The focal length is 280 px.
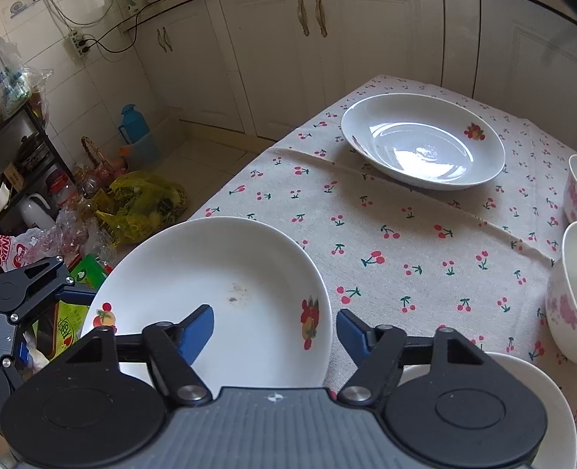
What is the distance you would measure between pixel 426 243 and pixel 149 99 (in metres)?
1.779

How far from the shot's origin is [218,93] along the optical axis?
1.135 metres

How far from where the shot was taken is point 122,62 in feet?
3.861

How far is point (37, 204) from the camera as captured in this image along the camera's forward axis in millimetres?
936

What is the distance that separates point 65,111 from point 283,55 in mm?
1237

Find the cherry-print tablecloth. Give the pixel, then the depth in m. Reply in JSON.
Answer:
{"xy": [397, 234], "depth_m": 0.214}

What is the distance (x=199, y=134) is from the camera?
4.847 ft

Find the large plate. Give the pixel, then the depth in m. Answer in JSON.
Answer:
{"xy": [217, 290], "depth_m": 0.202}

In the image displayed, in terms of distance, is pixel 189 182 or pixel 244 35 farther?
pixel 189 182

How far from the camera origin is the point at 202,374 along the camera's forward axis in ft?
0.532

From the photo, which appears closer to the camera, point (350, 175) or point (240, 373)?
point (240, 373)

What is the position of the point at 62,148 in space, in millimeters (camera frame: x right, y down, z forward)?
(-1268, -512, 1137)

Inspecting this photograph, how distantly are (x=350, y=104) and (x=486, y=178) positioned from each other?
0.753 feet

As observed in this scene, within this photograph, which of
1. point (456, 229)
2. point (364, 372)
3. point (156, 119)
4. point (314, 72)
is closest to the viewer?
point (364, 372)

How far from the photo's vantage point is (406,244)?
20.6 centimetres

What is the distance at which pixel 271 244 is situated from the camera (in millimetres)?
192

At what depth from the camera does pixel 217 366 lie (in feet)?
0.541

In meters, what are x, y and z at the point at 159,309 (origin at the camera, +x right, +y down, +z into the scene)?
(-0.102, 0.059, 0.199)

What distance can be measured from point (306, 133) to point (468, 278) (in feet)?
0.814
